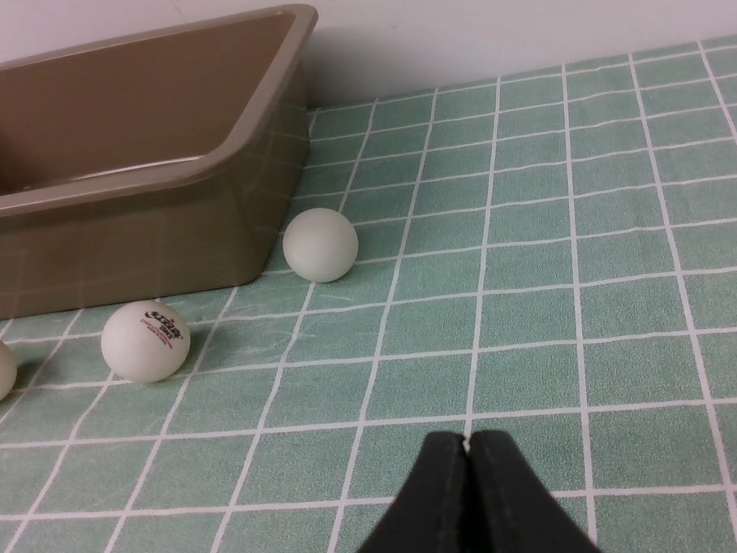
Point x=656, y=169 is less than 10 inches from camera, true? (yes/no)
no

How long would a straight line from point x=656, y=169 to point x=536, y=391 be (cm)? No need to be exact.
around 18 centimeters

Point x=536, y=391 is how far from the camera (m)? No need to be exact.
around 0.30 meters

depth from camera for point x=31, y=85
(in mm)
around 570 millimeters

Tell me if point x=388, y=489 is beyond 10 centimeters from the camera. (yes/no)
yes

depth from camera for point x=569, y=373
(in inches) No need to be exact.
around 12 inches

